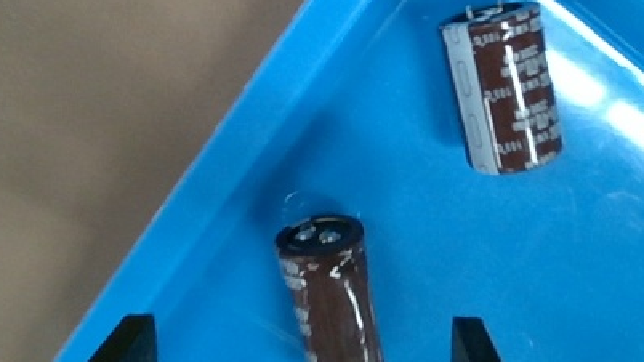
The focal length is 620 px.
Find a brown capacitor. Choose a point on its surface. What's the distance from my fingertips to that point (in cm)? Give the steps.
Where the fingertips would meet: at (302, 360), depth ≈ 16.4 cm
Brown capacitor: at (321, 250), depth ≈ 19.1 cm
Forward = object depth − fingertip depth = 19.1 − 16.4 = 2.7 cm
Right of the fingertips ≈ 0.4 cm
Down from the fingertips ≈ -2.4 cm
Distance = √(forward² + right² + down²) = √(2.7² + 0.4² + (-2.4)²) = 3.6 cm
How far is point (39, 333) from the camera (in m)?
0.224
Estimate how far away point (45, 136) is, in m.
0.204
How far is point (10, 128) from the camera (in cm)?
20.3
